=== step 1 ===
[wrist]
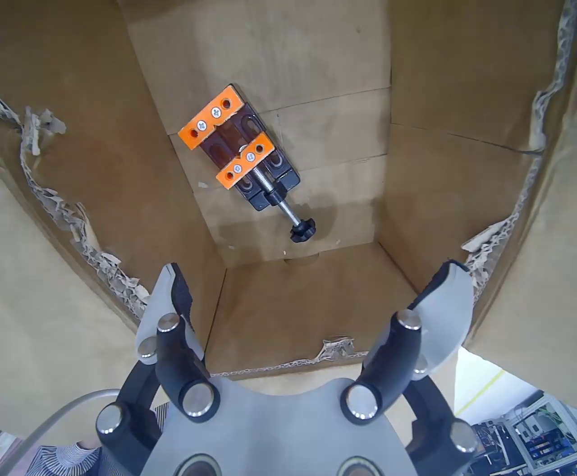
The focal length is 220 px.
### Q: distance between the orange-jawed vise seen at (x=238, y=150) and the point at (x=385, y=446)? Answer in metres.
0.200 m.

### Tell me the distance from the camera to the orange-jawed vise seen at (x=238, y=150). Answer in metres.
0.190 m.

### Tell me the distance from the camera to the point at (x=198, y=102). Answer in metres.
0.203 m.

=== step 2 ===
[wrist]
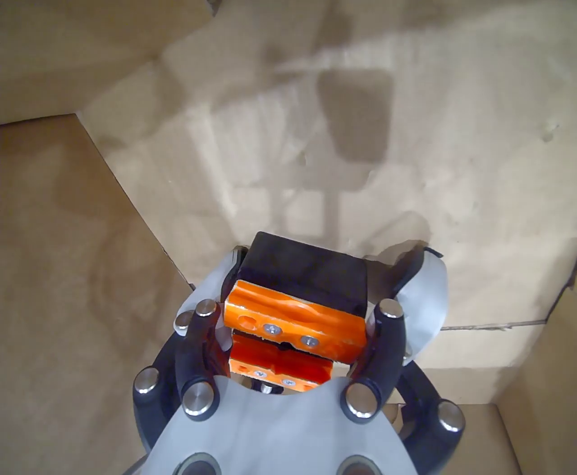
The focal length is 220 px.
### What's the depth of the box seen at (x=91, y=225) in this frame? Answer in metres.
0.104 m.

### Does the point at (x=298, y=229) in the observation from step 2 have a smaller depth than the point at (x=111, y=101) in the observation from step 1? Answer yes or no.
Yes.

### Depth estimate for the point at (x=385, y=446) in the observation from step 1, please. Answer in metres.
0.051 m.

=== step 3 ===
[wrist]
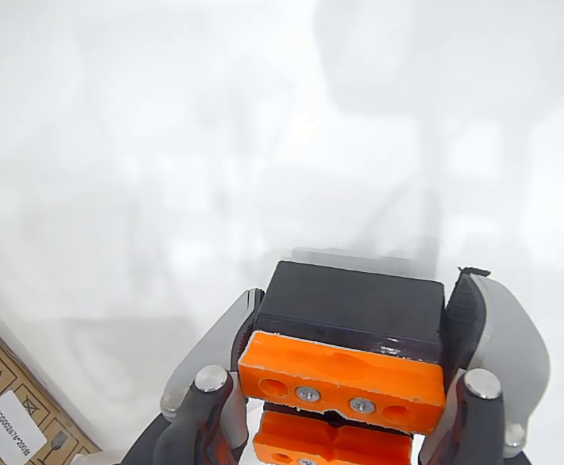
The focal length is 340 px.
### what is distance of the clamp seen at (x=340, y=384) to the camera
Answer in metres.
0.086 m.

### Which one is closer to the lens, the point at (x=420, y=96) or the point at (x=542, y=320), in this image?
The point at (x=420, y=96).

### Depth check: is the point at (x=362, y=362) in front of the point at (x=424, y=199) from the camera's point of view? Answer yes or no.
Yes.

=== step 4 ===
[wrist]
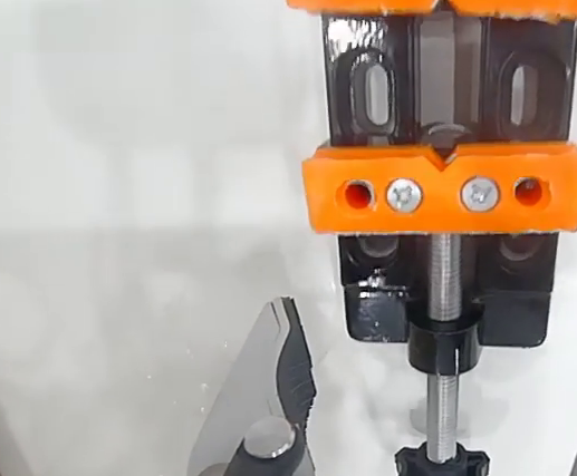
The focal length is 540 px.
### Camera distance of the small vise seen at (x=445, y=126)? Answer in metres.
0.116 m.

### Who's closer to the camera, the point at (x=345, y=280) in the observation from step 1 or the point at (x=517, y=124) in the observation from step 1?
The point at (x=517, y=124) in the observation from step 1.

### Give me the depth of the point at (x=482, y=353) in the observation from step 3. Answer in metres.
0.080 m.

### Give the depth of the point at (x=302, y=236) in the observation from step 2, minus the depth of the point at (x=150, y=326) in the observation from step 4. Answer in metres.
-0.091 m.

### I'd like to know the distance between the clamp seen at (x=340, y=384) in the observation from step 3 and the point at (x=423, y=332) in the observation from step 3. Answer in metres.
0.030 m.

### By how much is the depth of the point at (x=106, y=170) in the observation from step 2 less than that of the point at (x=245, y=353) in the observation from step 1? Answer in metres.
0.076 m.

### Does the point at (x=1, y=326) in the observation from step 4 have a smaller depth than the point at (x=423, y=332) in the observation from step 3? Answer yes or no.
No.

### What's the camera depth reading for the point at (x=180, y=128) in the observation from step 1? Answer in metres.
0.213 m.

